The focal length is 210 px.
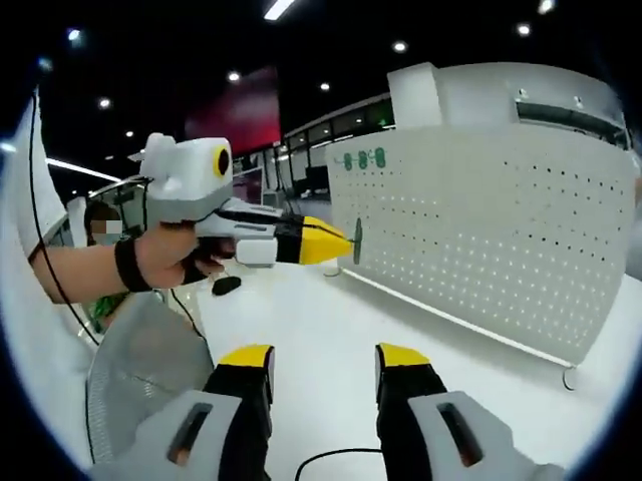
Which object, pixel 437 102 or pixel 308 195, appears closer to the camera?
pixel 437 102

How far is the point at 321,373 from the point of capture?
0.30m

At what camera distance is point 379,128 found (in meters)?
3.48

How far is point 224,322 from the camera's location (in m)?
0.44

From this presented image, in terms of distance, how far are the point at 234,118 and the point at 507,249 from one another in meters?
0.93

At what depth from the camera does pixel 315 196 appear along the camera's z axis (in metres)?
2.93

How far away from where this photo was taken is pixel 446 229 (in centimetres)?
33.9

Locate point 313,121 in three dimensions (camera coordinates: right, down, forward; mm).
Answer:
(-263, -3025, 4437)

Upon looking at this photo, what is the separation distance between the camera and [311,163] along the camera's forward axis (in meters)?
5.07

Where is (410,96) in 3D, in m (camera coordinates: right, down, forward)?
(1.124, -1.975, 2.077)

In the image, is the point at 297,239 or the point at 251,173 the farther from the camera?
the point at 251,173

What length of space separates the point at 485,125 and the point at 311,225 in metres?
0.31

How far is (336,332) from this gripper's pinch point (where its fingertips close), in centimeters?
29.0

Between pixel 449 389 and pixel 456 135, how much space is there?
0.40m

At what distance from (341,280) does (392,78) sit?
9.980 ft

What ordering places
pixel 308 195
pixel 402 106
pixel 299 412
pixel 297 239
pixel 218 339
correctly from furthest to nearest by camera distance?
pixel 308 195, pixel 402 106, pixel 218 339, pixel 299 412, pixel 297 239

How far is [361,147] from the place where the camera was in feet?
1.46

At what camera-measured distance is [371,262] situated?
53.1 centimetres

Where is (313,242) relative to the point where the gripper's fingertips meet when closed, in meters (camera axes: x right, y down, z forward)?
(-0.020, -0.060, 0.041)

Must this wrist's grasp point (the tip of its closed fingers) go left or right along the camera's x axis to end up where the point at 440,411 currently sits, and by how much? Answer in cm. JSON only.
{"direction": "right", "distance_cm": 2.8}

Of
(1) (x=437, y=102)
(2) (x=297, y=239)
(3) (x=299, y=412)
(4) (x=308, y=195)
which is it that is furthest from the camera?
(4) (x=308, y=195)

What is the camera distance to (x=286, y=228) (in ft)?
0.56

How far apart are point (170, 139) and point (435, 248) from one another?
42.4 cm

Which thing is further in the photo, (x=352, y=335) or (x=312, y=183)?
(x=312, y=183)

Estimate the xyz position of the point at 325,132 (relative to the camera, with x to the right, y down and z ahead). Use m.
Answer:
(0.024, -2.738, 4.516)

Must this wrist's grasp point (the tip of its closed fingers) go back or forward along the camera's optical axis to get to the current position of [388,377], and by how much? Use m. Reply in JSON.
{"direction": "back", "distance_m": 0.054}

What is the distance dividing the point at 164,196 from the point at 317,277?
529mm
